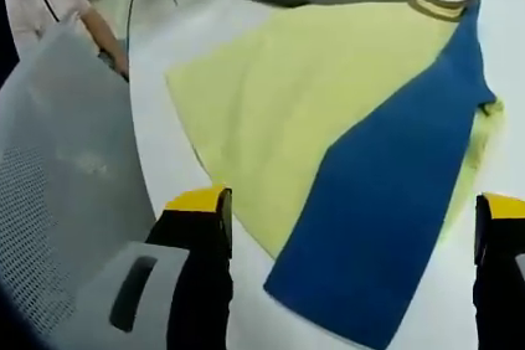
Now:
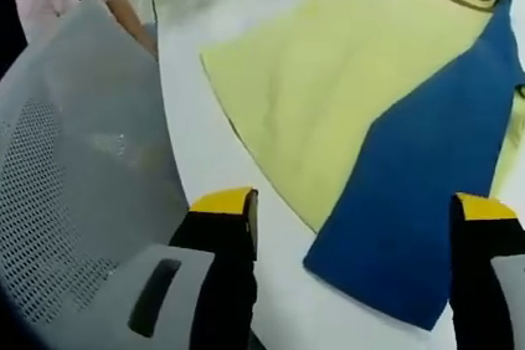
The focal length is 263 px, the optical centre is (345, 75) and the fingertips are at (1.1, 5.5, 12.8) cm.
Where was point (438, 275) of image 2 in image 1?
[395, 295]
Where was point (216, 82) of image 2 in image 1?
[180, 105]
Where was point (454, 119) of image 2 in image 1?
[412, 142]
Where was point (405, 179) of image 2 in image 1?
[360, 204]
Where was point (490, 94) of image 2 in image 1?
[451, 113]
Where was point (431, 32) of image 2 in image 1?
[395, 46]
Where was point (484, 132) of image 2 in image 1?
[443, 153]
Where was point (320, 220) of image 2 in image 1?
[278, 246]
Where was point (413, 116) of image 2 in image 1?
[373, 137]
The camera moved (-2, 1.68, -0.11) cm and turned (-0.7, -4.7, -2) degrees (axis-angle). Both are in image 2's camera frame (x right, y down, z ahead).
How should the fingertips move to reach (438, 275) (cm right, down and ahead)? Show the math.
In image 1: (395, 295)
Lens distortion: too large to triangulate
Depth by eye: about 11.2 cm
Right of the camera: about 5.3 cm
Down from the camera: about 11.5 cm
Offset = (right, down, depth) - fingertips = (5.3, 11.5, 11.2) - (1.1, 5.5, 12.8) = (4.2, 6.0, -1.6) cm
Between the fingers? no
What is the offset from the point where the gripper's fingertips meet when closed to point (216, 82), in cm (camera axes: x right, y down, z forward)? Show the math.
In image 1: (180, 105)
Lens distortion: too large to triangulate
Depth by eye: about 27.1 cm
Right of the camera: about -14.6 cm
Down from the camera: about 0.8 cm
Offset = (right, down, depth) - fingertips = (-14.6, 0.8, 27.1) - (1.1, 5.5, 12.8) = (-15.7, -4.7, 14.3) cm
Between the fingers? no
